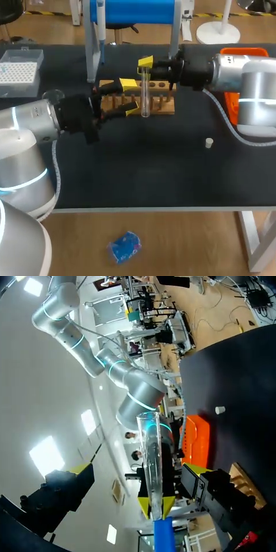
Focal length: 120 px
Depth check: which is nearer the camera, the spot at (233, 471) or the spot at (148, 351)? The spot at (233, 471).
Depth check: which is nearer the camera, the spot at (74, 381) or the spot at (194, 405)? The spot at (194, 405).
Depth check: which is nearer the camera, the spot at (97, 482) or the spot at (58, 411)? The spot at (58, 411).
